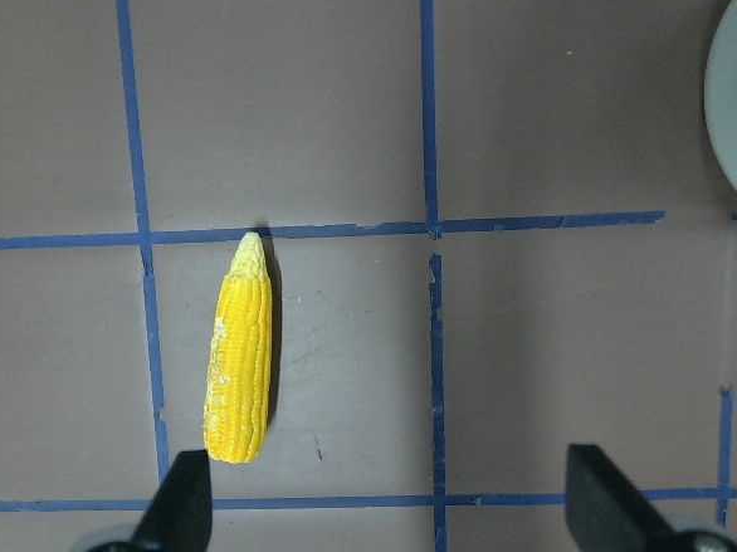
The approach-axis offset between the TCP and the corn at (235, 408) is 28.2 cm.
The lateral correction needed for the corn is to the left.
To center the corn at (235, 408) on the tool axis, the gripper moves 9.4 cm to the left and 9.6 cm down.
